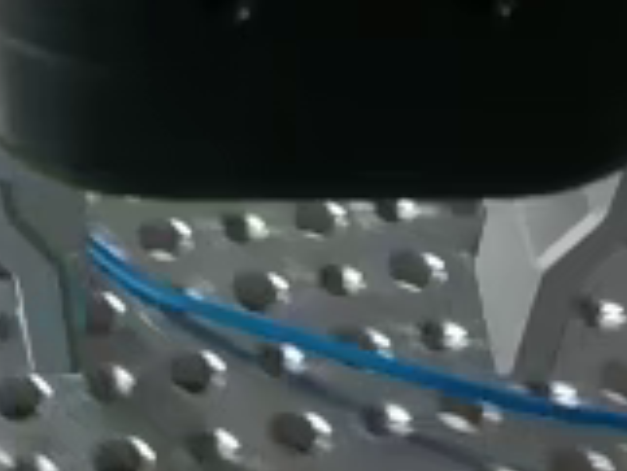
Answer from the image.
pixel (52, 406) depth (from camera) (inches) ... 7.2
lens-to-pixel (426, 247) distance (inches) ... 8.4
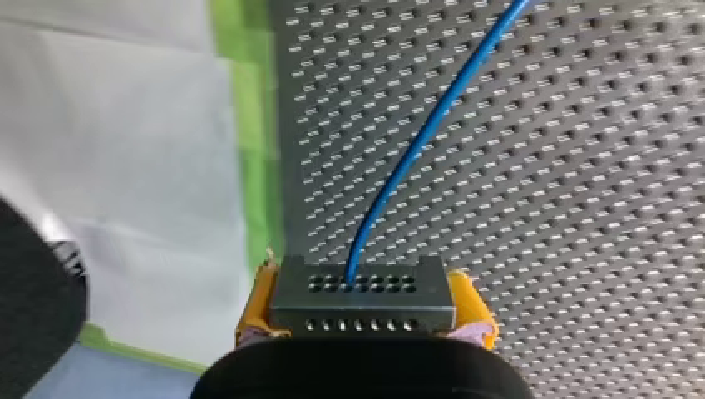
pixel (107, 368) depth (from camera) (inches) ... 30.3
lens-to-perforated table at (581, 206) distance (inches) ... 16.0
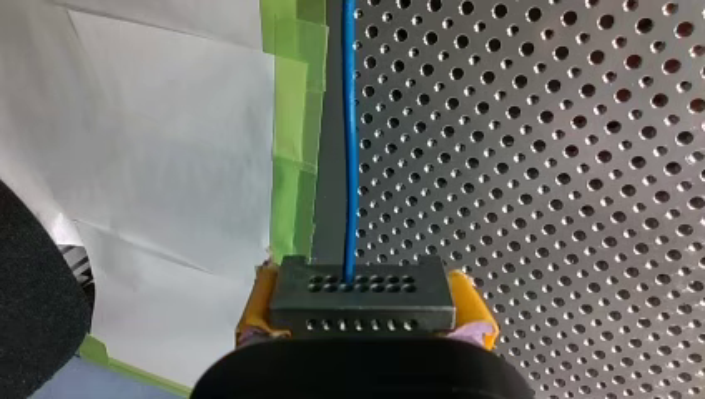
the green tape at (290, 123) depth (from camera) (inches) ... 15.5
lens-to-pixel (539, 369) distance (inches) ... 16.6
